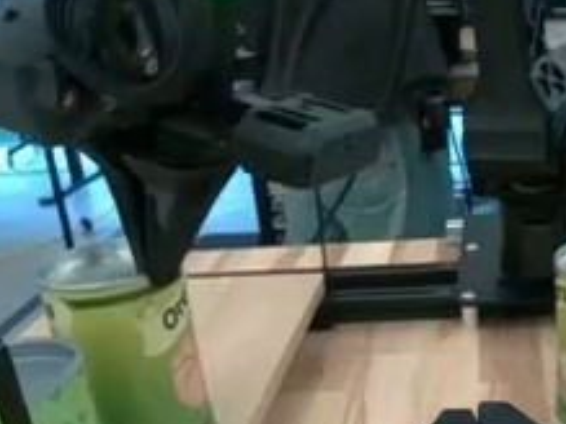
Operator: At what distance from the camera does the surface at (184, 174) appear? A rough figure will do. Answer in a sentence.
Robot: The photo places the surface at (184, 174) at a depth of 13 inches.
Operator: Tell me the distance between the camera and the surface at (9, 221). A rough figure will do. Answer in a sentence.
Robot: The camera sees the surface at (9, 221) at a depth of 153 inches.
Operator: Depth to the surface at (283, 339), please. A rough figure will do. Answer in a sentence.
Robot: The estimated depth of the surface at (283, 339) from the camera is 21 inches.
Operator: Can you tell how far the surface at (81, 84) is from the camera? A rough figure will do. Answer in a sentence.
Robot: The surface at (81, 84) lies at roughly 12 inches from the camera.
